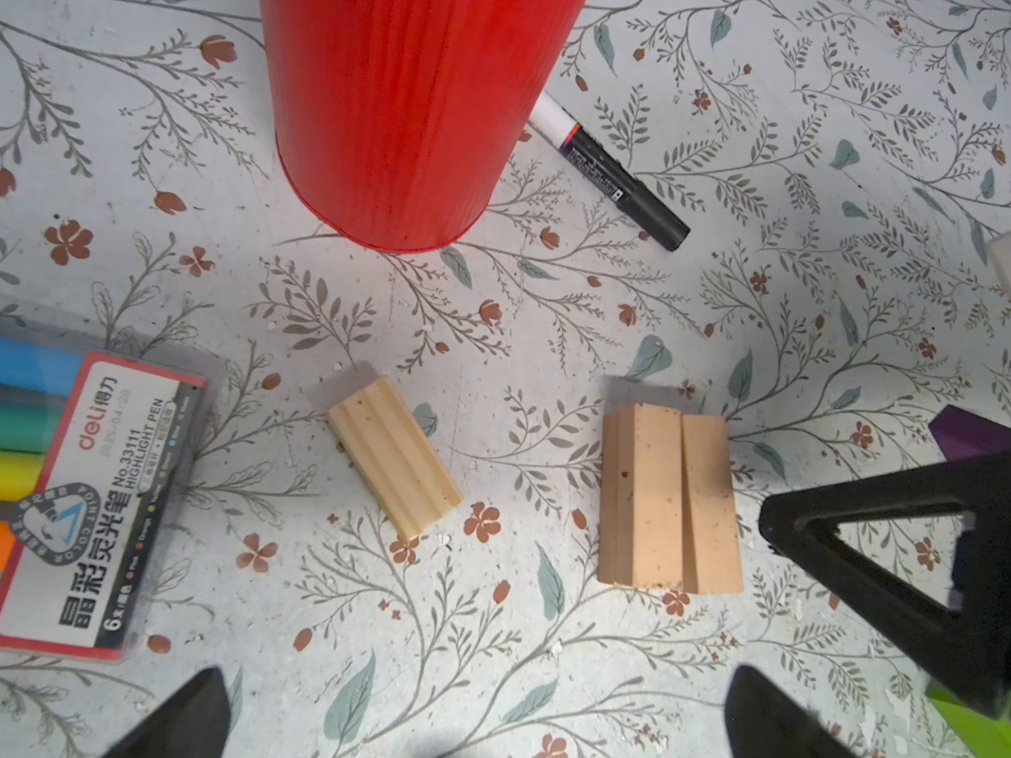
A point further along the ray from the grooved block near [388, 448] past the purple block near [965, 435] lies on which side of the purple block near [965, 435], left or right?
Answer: right
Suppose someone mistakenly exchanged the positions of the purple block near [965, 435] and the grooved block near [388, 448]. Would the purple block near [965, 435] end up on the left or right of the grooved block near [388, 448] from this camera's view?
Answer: left
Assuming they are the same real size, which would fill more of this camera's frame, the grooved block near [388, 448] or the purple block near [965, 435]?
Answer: the grooved block
